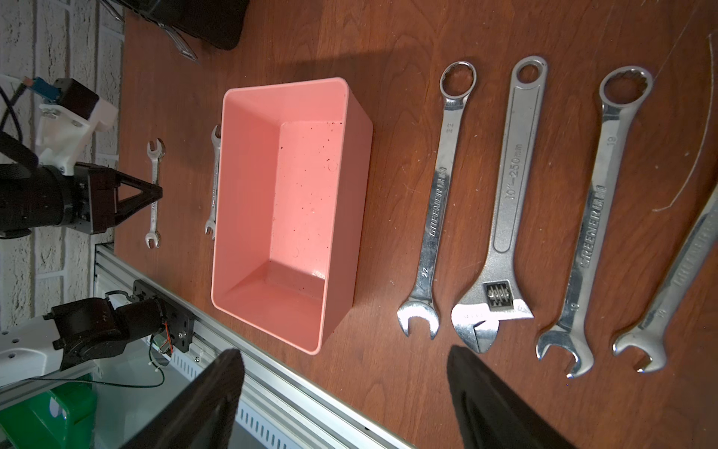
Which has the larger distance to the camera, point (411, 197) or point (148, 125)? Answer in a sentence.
Point (148, 125) is deeper.
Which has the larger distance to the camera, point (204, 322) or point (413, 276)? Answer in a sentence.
Point (204, 322) is deeper.
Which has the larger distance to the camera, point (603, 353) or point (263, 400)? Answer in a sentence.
Point (263, 400) is deeper.
